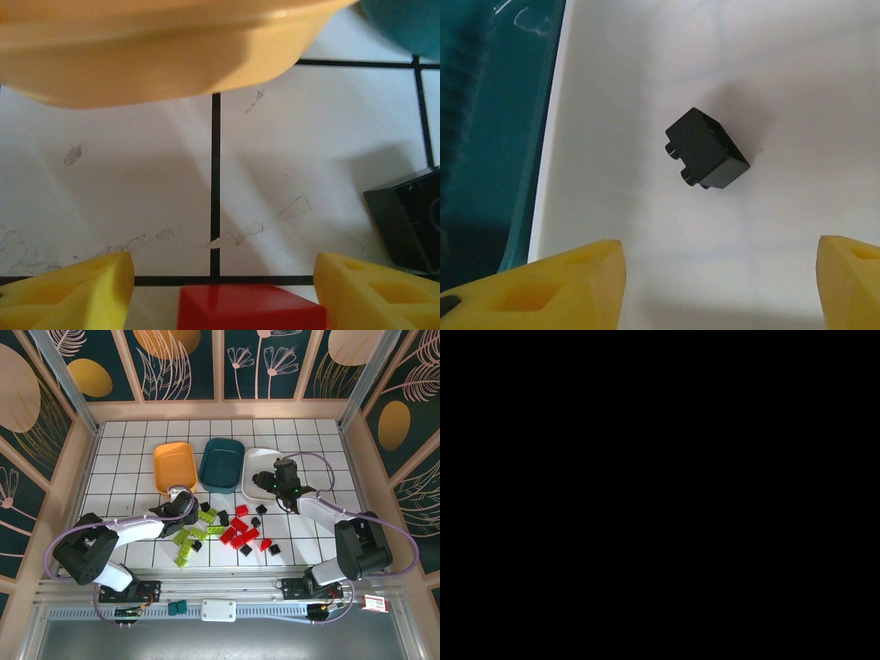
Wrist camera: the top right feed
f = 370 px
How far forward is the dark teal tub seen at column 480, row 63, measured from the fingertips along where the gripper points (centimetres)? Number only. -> 21.5
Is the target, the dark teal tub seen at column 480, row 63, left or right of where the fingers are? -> left
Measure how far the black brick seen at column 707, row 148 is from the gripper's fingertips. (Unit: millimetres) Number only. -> 77
